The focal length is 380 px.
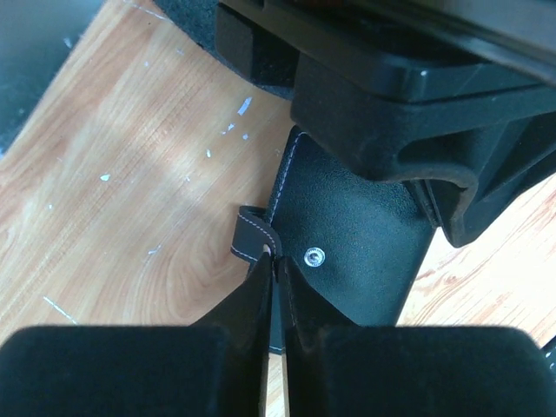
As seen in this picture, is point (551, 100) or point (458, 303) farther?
point (458, 303)

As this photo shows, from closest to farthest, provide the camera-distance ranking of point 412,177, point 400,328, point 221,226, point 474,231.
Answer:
1. point 400,328
2. point 412,177
3. point 474,231
4. point 221,226

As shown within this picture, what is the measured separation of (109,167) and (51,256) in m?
0.052

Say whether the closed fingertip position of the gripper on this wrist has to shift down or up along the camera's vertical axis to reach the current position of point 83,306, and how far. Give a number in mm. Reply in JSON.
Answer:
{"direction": "down", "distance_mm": 28}

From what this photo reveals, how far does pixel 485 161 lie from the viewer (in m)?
0.074

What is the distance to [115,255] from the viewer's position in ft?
0.581

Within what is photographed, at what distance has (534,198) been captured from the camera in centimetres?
18.9

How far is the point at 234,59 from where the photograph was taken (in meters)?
0.076

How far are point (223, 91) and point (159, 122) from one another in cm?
3.1

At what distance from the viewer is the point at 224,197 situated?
175 mm

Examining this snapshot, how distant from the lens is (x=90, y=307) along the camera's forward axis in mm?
182

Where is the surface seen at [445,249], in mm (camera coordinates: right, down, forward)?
(86, 21, 191)

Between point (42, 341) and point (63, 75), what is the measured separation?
15.7 centimetres

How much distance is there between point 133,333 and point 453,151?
60mm

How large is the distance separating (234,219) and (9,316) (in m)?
0.119

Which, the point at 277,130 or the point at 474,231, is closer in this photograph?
the point at 474,231

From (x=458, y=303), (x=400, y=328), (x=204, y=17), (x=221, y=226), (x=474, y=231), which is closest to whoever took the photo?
(x=400, y=328)

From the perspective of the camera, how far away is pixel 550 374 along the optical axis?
0.108ft

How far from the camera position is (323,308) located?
3.53 inches

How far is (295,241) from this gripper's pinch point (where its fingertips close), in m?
0.013

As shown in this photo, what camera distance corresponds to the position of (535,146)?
101mm

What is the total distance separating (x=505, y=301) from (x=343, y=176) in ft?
0.414

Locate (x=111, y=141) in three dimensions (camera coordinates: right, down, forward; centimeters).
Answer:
(-7.3, -3.0, 16.5)

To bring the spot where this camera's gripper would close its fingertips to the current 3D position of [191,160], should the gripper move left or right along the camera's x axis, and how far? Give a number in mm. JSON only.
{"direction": "left", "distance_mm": 40}

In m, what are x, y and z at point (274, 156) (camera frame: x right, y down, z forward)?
(-0.001, -0.024, 0.173)

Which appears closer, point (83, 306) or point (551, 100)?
point (551, 100)

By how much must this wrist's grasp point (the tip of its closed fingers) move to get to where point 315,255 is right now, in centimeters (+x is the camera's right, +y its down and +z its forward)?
(1.6, 0.0, 1.1)
